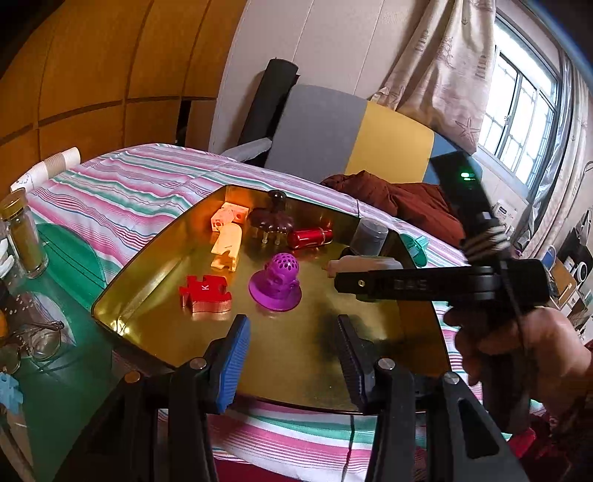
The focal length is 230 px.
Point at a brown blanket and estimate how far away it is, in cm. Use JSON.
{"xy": [389, 197], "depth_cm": 55.8}
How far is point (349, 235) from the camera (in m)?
0.340
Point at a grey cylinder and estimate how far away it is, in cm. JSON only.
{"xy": [369, 235], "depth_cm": 27.7}
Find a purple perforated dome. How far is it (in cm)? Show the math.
Location: (276, 282)
Edges: (272, 257), (276, 311)
Size in the image = √((276 - 272)² + (311 - 257)²) = 54 px
Real size ≈ 5.3 cm
Depth = focal length · real size / size in the image = 230 · 5.3 / 54 = 22.6 cm
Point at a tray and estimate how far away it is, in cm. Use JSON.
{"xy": [148, 297], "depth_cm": 18.5}
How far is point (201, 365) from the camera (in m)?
0.074
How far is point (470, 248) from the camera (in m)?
0.104
